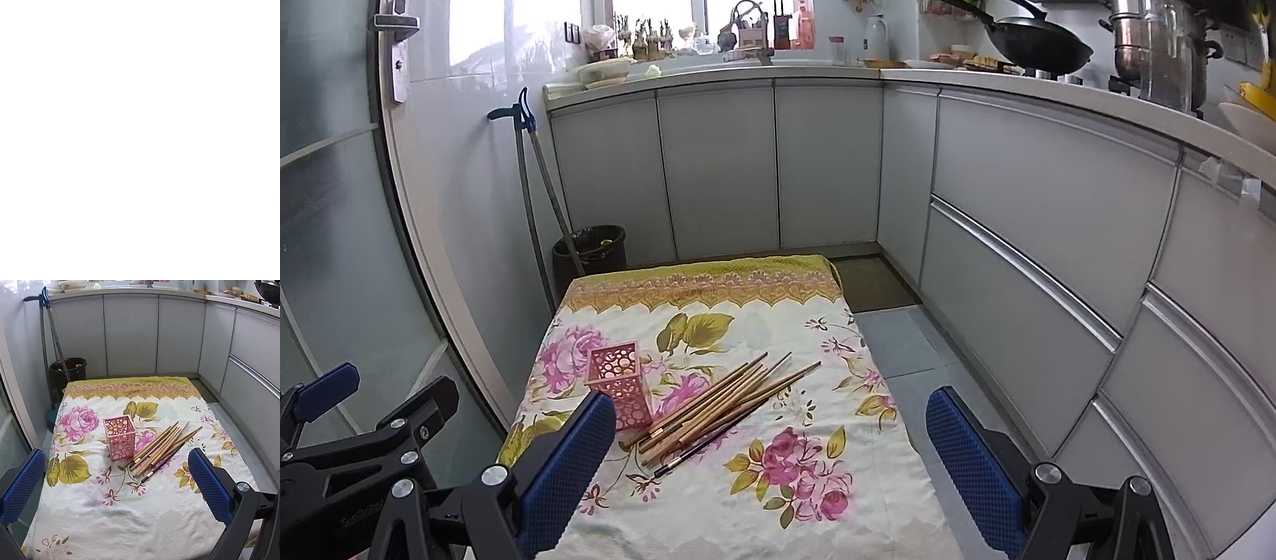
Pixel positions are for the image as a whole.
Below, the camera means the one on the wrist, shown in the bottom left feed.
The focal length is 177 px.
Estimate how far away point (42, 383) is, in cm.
100.1
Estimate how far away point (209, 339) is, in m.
1.180
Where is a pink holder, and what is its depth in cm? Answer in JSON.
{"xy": [120, 437], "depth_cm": 43.1}
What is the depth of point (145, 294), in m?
1.075
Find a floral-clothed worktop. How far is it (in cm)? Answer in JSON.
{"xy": [123, 523], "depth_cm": 31.7}
